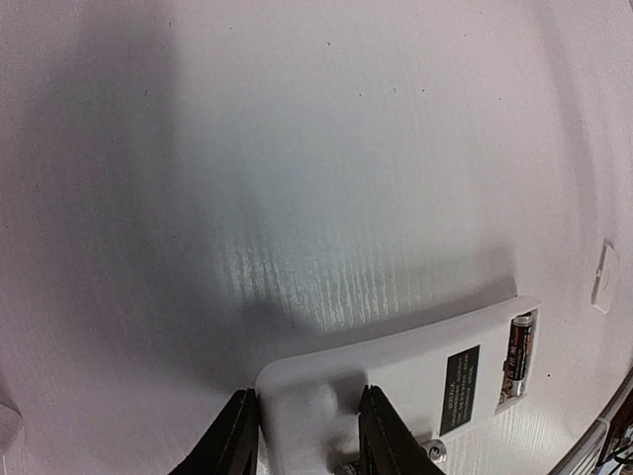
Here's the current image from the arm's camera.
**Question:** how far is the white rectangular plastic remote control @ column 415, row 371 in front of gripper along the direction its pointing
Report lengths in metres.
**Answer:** 0.010 meters

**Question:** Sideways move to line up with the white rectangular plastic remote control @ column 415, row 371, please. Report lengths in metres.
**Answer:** 0.036 meters right

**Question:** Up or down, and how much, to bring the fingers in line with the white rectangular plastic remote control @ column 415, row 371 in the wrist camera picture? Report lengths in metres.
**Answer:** 0.003 meters up

